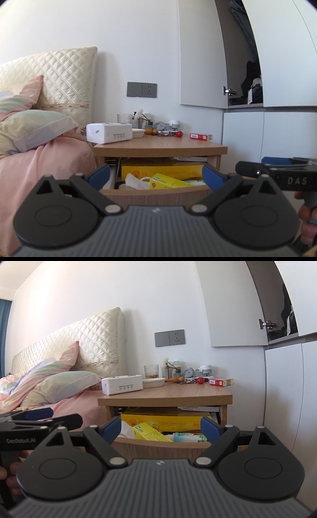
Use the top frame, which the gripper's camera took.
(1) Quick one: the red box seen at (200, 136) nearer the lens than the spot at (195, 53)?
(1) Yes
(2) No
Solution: (1)
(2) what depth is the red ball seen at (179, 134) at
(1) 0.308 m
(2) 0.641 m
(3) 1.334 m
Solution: (2)
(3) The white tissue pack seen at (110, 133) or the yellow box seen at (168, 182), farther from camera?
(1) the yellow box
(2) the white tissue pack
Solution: (2)
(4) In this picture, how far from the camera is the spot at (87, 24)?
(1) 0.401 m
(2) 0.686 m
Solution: (2)
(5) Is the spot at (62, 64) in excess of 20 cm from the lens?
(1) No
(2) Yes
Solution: (2)
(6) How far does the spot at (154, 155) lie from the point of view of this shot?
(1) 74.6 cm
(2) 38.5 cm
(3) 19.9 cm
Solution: (2)
